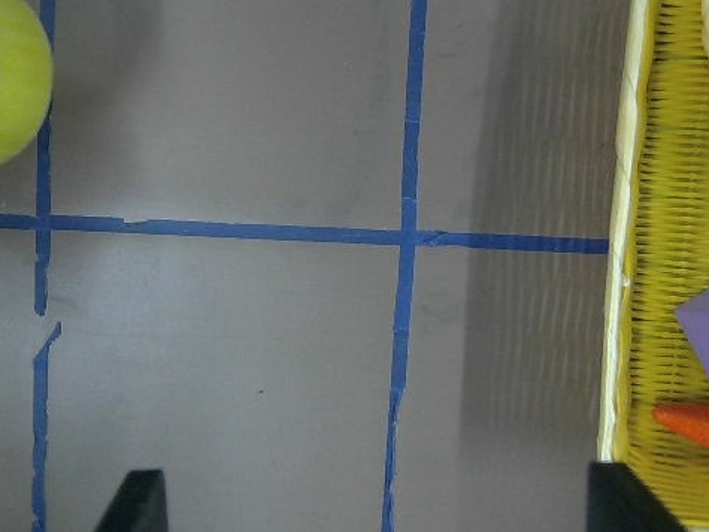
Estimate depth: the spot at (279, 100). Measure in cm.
Roughly 44 cm.
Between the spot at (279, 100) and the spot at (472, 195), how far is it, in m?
Just about 0.14 m.
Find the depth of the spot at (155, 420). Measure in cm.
About 47 cm.
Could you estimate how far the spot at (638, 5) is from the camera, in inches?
Approximately 15 in.
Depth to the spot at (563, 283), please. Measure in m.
0.46 m.
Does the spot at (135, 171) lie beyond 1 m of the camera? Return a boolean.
false
